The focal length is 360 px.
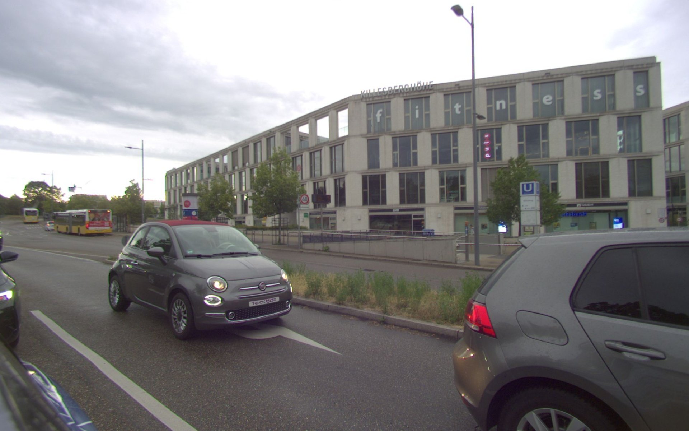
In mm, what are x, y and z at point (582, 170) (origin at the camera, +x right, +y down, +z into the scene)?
(23187, -4064, 34141)

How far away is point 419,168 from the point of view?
38.4 meters

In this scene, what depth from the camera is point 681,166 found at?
46208mm

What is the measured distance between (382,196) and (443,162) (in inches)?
292

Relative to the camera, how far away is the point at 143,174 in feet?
130

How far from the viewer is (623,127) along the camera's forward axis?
33.3m

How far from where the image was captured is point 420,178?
1536 inches

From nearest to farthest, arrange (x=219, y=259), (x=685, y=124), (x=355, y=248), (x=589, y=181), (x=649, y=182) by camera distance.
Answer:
1. (x=219, y=259)
2. (x=355, y=248)
3. (x=649, y=182)
4. (x=589, y=181)
5. (x=685, y=124)

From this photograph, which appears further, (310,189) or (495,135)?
(310,189)

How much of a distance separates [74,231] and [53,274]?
4154 cm

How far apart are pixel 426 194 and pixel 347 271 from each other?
2725cm

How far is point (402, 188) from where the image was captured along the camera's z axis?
3929cm

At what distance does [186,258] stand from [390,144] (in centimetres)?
3649

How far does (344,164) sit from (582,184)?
2394 centimetres

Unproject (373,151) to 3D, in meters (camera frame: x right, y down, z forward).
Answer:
(4.13, -7.50, 43.61)

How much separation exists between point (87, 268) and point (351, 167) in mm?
31299

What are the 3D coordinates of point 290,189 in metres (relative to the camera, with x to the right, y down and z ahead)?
(-3.25, -1.59, 23.72)

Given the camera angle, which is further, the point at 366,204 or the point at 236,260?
the point at 366,204

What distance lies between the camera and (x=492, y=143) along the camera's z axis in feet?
120

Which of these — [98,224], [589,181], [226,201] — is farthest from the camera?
[98,224]

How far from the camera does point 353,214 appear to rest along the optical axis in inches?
1595

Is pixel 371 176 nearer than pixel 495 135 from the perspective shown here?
No

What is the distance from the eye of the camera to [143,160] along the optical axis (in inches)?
1572
